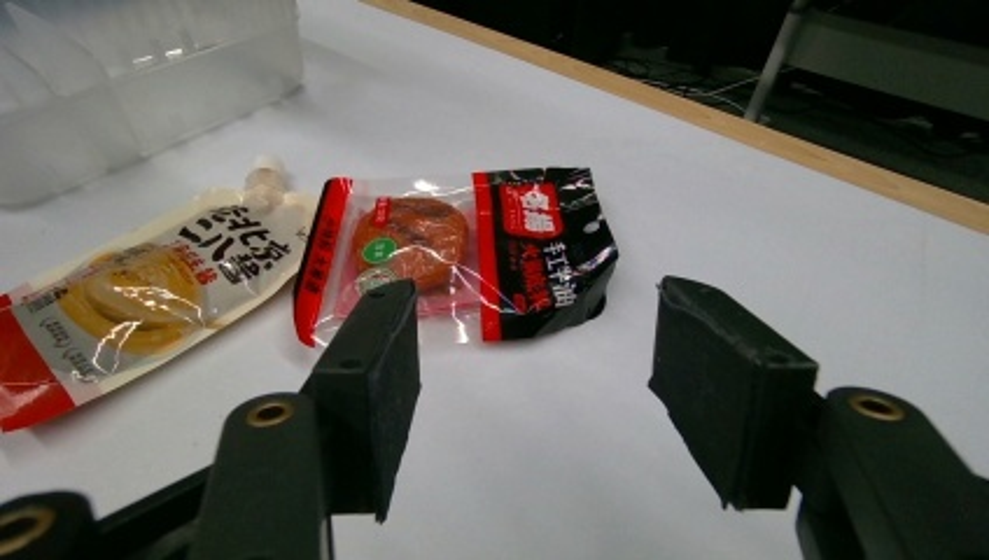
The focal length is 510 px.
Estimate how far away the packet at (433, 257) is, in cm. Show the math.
Actual span ≈ 14.9 cm
Edges: (304, 264), (616, 249)
Apparent span = √((616 - 304)² + (264 - 249)²) = 312 px
Depth = focal length × actual span / apparent span = 510 × 14.9 / 312 = 24.4 cm
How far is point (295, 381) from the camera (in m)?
0.22
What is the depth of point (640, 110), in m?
0.38
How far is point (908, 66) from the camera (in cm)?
130.5
